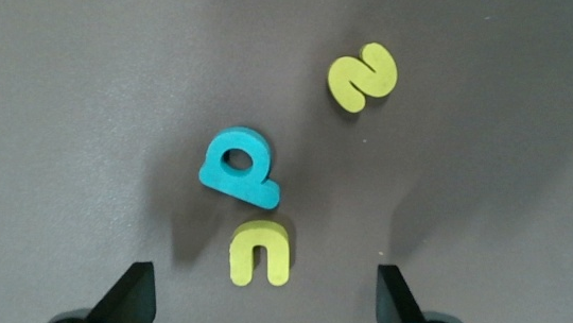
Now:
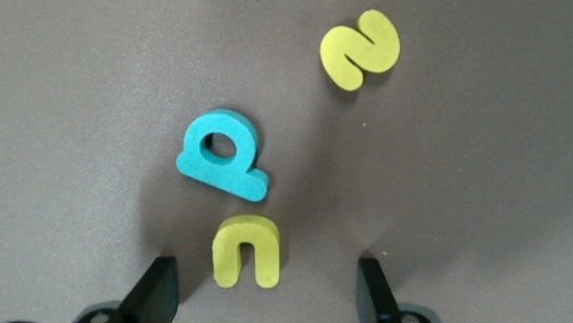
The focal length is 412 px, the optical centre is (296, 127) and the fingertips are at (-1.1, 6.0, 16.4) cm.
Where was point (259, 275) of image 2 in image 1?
[271, 274]
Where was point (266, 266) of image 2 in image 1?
[277, 266]
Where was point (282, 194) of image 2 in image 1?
[291, 201]
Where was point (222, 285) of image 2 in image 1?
[237, 283]
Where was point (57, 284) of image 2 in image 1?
[75, 282]
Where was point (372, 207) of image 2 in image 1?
[373, 213]
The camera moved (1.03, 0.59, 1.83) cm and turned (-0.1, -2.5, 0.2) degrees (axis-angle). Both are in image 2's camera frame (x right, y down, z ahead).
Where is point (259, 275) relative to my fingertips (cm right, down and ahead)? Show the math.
Match in image 1: (271, 274)
Lens distortion: small
Without the rotation = (271, 274) rotated by (0.1, 2.5, -0.2) degrees = (290, 273)
Shift in x = 290 - 259 = 31 px
Pixels from centre = 290 - 296 = -6 px
Depth = (focal length * move right - pixels from centre * move ahead) / shift = (412 * 1.03 - (-6) * 1.83) / 31 = (424.36 - (-10.98)) / 31 = 435.34 / 31 = 14.0 cm
Right of the camera = (x - centre x) * depth / focal length = (259 - 296) * 14.0 / 412 = -1.3 cm
Down from the camera = (y - centre y) * depth / focal length = (275 - 127) * 14.0 / 412 = 5.0 cm
Offset = (right, down, depth) - fingertips = (-1.3, 5.0, 14.0) - (-1.1, 6.0, 16.4) = (-0.2, -1.0, -2.4) cm
If I closed now, would that point be between the fingertips? maybe
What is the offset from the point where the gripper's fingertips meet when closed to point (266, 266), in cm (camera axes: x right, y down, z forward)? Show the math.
Match in image 1: (277, 266)
Lens distortion: small
Without the rotation = (277, 266) rotated by (0.1, 2.5, -0.2) degrees = (295, 265)
Shift in x = 295 - 266 = 29 px
Pixels from centre = 295 - 296 = -1 px
Depth = (focal length * move right - pixels from centre * move ahead) / shift = (412 * 1.03 - (-1) * 1.83) / 29 = (424.36 - (-1.83)) / 29 = 426.19 / 29 = 14.7 cm
Right of the camera = (x - centre x) * depth / focal length = (266 - 296) * 14.7 / 412 = -1.1 cm
Down from the camera = (y - centre y) * depth / focal length = (266 - 127) * 14.7 / 412 = 5.0 cm
Offset = (right, down, depth) - fingertips = (-1.1, 5.0, 14.7) - (-1.1, 6.0, 16.4) = (0.0, -1.0, -1.7) cm
If I closed now, would that point be between the fingertips? maybe
